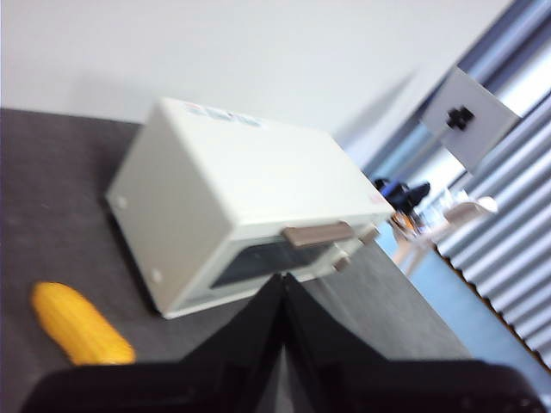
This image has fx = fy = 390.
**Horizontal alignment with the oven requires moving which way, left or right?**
left

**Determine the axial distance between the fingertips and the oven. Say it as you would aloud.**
twenty-five centimetres

